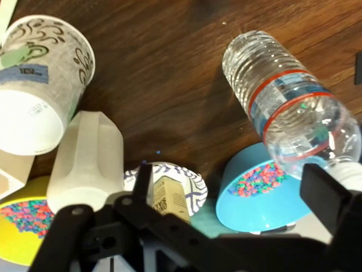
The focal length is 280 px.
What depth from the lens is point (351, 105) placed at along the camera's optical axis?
0.396 meters

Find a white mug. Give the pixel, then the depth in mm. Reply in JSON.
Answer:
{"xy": [90, 162], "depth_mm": 282}

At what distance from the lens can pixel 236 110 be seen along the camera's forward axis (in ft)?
1.221

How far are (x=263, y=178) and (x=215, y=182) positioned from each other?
8.0 centimetres

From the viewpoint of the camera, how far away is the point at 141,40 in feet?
0.949

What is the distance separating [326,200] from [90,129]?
23.8 centimetres

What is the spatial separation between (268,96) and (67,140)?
0.740ft

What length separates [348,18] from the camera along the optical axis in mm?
306

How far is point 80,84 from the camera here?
254mm

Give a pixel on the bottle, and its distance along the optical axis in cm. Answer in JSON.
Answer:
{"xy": [284, 94], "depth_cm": 21.3}

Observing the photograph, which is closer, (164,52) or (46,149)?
(46,149)

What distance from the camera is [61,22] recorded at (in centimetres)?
26.5

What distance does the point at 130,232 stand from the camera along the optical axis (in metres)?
0.108

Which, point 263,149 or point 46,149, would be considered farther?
point 263,149

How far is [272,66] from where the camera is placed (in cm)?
23.5

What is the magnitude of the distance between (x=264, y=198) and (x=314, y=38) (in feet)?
0.910

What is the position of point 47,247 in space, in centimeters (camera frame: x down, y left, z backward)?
(3.6, 4.3, -8.9)

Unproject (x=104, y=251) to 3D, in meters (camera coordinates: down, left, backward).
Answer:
(0.048, 0.032, -0.113)
